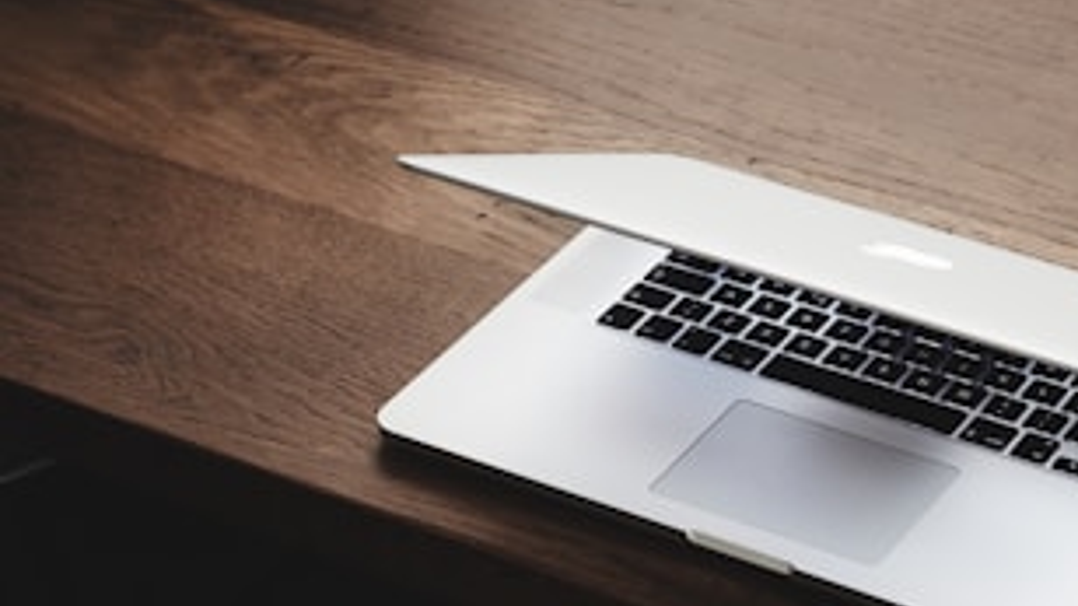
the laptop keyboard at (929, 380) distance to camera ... 184 centimeters
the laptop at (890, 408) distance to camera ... 183 centimeters
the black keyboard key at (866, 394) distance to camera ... 184 centimeters
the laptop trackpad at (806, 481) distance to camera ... 179 centimeters
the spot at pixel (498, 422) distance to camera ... 181 centimeters
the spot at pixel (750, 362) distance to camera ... 185 centimeters
